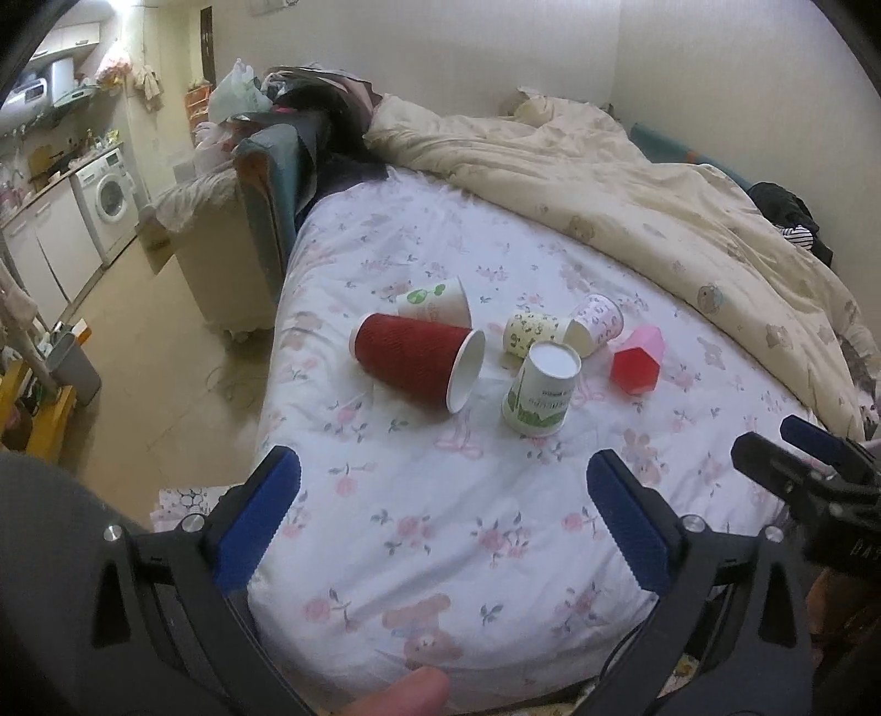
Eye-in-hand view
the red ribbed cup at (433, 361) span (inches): 5
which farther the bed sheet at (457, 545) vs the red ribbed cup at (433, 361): red ribbed cup
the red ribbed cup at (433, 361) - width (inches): 3
